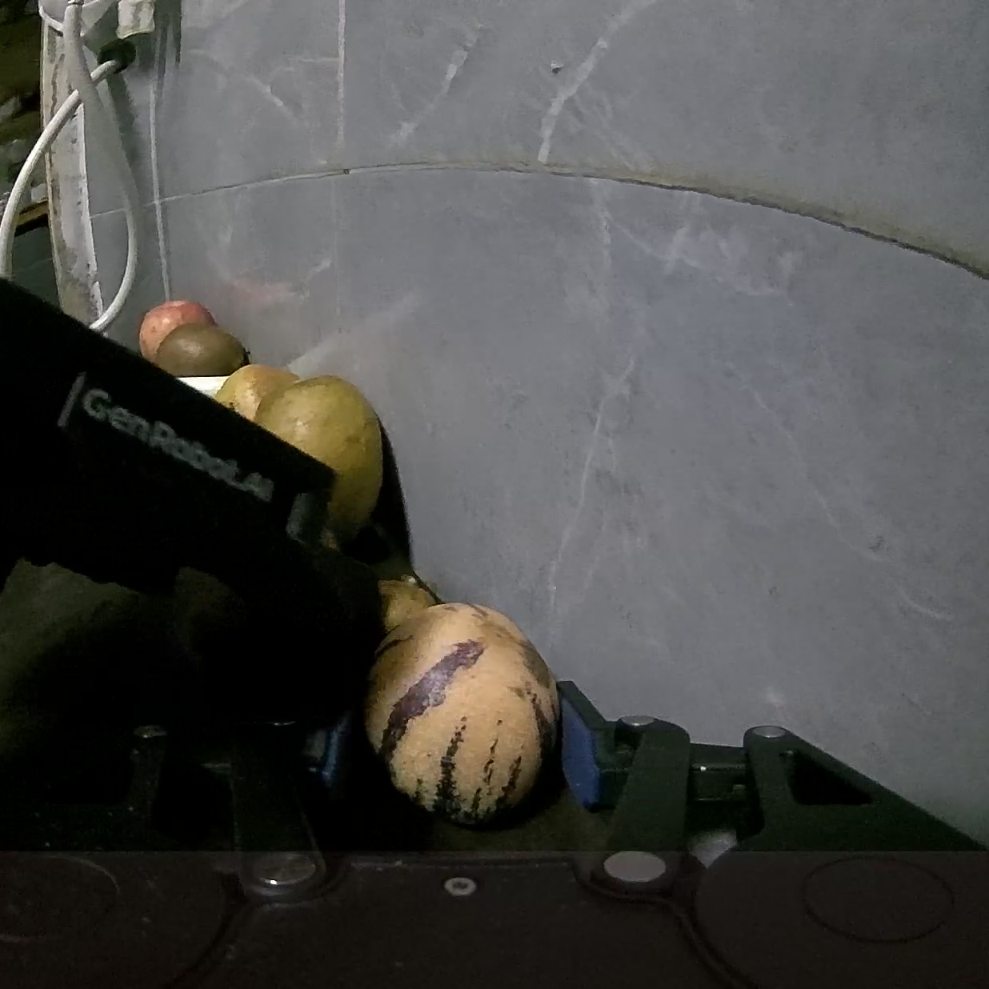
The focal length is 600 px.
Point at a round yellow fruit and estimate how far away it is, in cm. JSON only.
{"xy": [322, 417], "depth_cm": 20.1}
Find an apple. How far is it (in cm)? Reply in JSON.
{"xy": [162, 319], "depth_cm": 39.1}
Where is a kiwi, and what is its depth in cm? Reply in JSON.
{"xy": [194, 348], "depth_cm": 34.8}
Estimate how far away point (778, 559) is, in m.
0.101
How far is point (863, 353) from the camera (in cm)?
7.4
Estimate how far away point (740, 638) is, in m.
0.114
